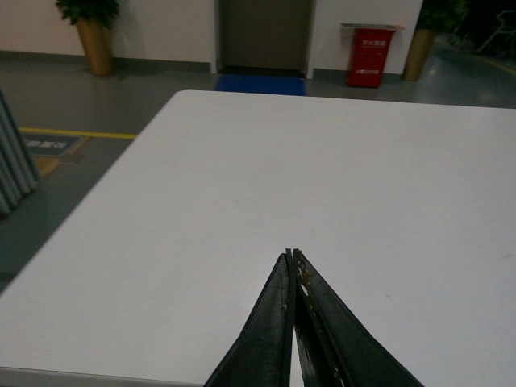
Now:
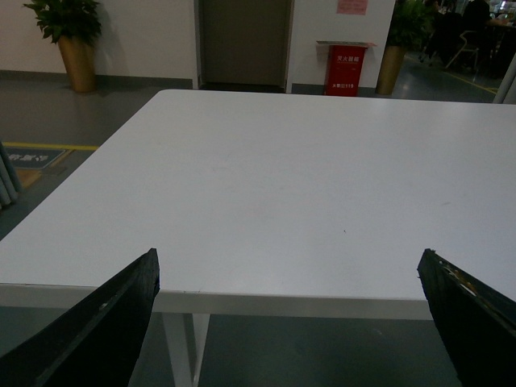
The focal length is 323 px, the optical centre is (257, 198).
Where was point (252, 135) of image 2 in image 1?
[278, 153]
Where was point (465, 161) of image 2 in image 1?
out of view
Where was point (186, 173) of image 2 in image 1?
[206, 206]
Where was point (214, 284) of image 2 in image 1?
hidden
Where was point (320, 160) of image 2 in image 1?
[354, 189]
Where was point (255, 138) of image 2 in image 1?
[280, 156]
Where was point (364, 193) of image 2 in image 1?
[406, 238]
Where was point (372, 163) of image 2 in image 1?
[413, 194]
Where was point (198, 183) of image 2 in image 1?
[219, 220]
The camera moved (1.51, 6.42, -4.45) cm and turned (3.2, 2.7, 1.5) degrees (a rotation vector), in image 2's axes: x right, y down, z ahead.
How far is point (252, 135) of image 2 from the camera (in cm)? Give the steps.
Same point in image 1: (278, 153)
Lens distortion: small
Without the rotation = (278, 153) rotated by (-3.2, -2.7, -1.5) degrees = (262, 171)
Shift in y = 171 − 135 = 36 px
Pixels from centre = 171 − 198 = -27 px
Depth = (focal length × move down − pixels from centre × move ahead) / shift = (323 × 6.42 − (-27) × (-4.45)) / 36 = (2073.66 − 120.15) / 36 = 1953.51 / 36 = 54.3 cm
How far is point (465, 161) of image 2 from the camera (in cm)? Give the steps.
Same point in image 1: out of view, so can't triangulate
Estimated depth ≈ 48.7 cm
